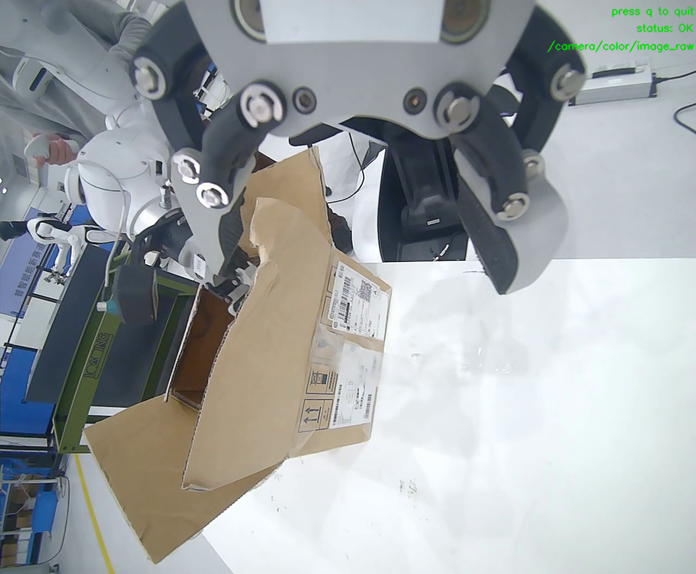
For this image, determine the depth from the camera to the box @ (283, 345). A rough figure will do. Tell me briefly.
Approximately 23 centimeters.

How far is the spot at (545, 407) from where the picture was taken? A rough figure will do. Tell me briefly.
27 centimeters, roughly.

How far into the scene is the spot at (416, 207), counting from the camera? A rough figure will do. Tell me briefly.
Roughly 90 centimeters from the viewpoint.

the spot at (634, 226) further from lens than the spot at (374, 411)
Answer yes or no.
yes

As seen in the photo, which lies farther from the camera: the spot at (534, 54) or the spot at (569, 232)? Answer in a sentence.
The spot at (569, 232) is further away.

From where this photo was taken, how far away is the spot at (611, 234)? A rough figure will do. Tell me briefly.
Somewhere near 77 centimeters.

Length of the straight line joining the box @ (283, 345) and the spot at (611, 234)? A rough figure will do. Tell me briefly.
Just about 105 centimeters.

